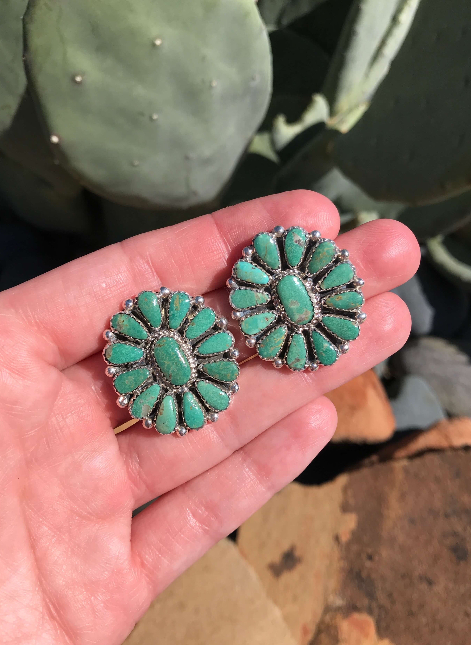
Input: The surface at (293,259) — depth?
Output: 174 mm
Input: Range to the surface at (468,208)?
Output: 223 mm
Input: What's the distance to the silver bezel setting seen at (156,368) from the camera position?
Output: 173 mm
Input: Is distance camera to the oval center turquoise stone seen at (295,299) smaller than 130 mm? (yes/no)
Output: no
